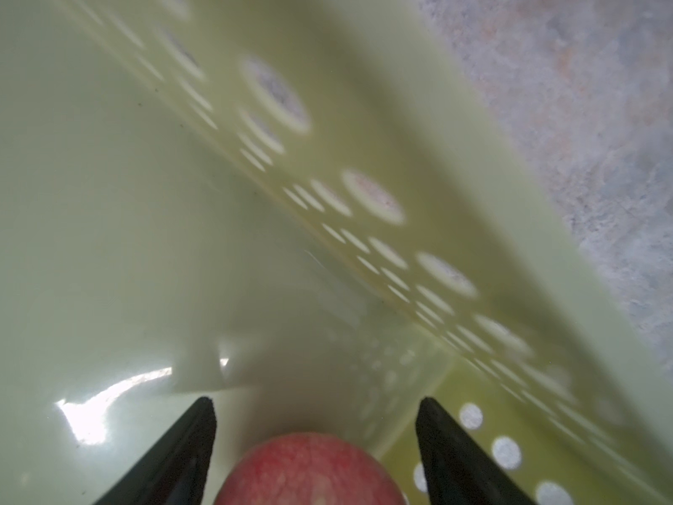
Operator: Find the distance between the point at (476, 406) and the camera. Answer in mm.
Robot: 121 mm
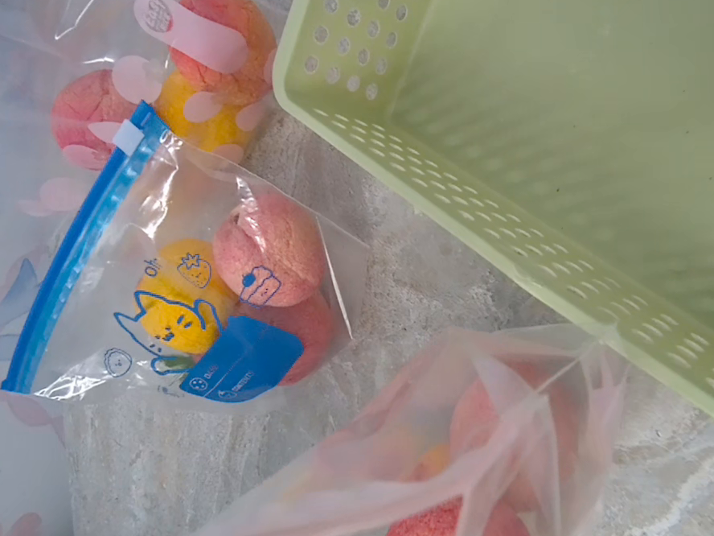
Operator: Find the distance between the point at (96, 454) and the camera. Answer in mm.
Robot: 618 mm
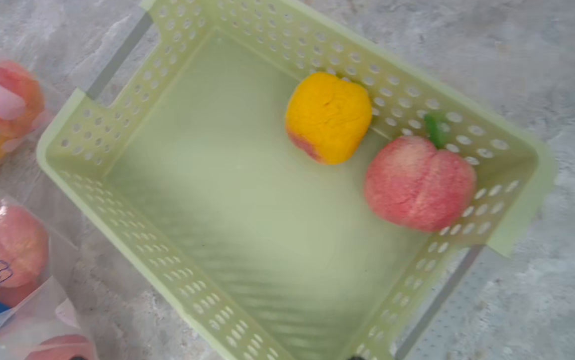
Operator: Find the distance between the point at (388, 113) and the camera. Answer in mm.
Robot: 305 mm
